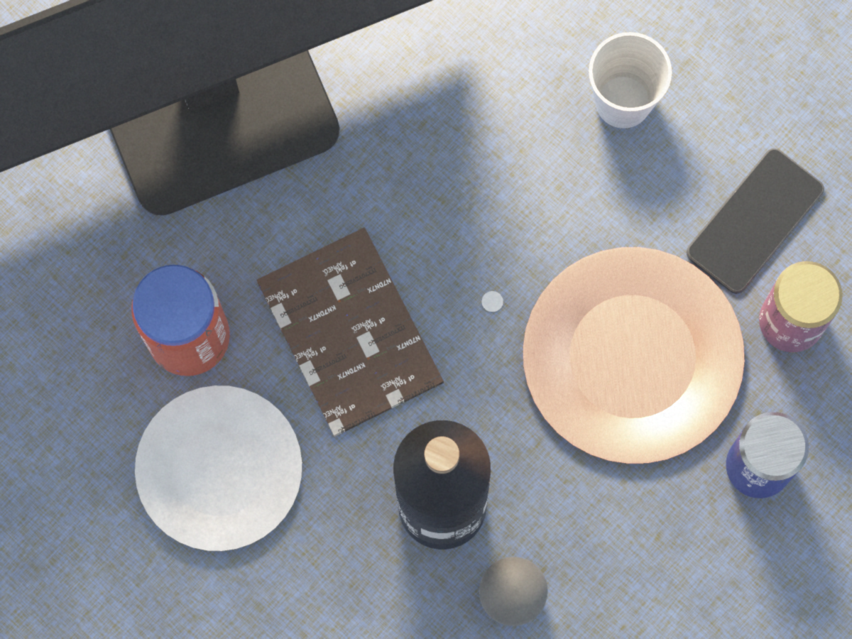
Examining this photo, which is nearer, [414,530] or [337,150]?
[414,530]

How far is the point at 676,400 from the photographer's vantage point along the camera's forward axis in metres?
2.430

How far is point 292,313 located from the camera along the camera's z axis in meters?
2.446

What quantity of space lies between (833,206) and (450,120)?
40.2cm

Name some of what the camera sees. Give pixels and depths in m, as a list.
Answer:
- phone [755, 221]: 2.465 m
- ball [513, 591]: 2.327 m

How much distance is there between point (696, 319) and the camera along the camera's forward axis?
2.444m

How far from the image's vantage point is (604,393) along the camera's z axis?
7.979 feet

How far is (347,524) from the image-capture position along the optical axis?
240.9cm

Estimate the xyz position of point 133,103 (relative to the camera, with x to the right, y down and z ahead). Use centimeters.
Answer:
(-28.5, -21.1, 237.2)

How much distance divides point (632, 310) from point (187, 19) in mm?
553

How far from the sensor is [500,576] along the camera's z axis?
2.334 m

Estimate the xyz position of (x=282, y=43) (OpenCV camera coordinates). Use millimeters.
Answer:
(-140, -271, 2382)

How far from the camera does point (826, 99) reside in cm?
250.2

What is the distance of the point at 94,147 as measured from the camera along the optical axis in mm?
2497

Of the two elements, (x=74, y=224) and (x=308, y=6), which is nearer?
(x=308, y=6)

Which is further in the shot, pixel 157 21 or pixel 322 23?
pixel 322 23

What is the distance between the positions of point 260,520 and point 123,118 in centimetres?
42.0

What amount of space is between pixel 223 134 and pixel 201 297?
0.808 ft
